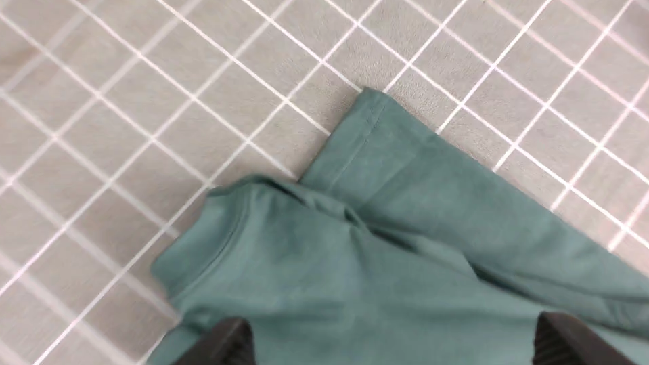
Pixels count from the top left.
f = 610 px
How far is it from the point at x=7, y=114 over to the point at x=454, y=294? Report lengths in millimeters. They're about 294 mm apart.
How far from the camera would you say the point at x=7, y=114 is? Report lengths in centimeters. The depth is 39.9 cm.
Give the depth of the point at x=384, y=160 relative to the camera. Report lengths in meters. 0.387 m or so.
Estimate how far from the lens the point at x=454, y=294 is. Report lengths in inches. The point at x=454, y=294 sits about 13.6 in away.
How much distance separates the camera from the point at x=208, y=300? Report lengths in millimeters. About 334 mm from the camera.
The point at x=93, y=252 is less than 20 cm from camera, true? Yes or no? No
